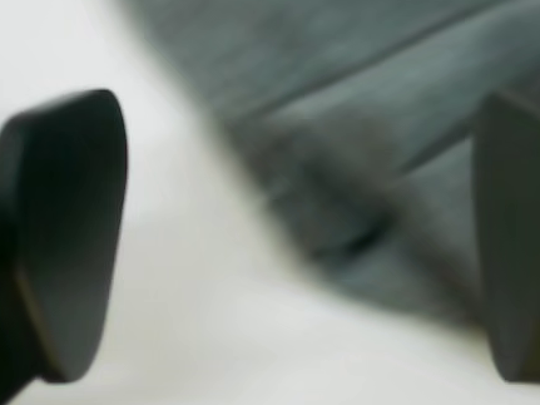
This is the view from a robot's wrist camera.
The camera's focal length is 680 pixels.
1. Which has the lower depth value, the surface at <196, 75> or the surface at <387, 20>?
surface at <387, 20>
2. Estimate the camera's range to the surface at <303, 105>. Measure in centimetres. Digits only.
16.8
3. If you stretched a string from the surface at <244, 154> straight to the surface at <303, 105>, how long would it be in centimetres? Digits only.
2.4
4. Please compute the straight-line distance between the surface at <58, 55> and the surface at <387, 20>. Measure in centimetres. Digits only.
9.5
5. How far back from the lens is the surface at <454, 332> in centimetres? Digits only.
18.2
